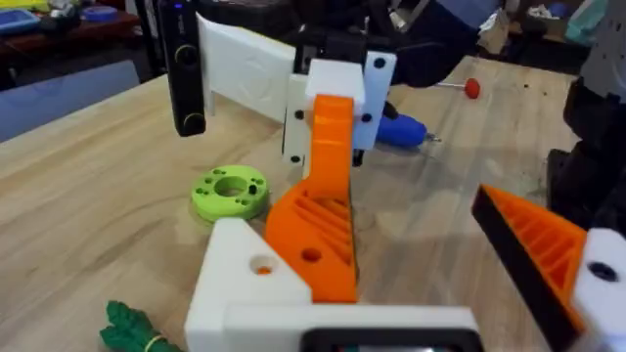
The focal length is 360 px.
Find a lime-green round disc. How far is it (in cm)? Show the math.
Position in the image: (231, 190)
Edge pixels: (192, 195), (268, 189)
Size in the image = sqrt((268 - 192)^2 + (195 - 189)^2) = 76 px
True size ≈ 8.5 cm
Depth = focal length * true size / size in the image = 360 * 8.5 / 76 = 40.3 cm
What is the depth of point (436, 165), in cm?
50.1
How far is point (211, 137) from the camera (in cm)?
53.9
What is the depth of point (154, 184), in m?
0.45
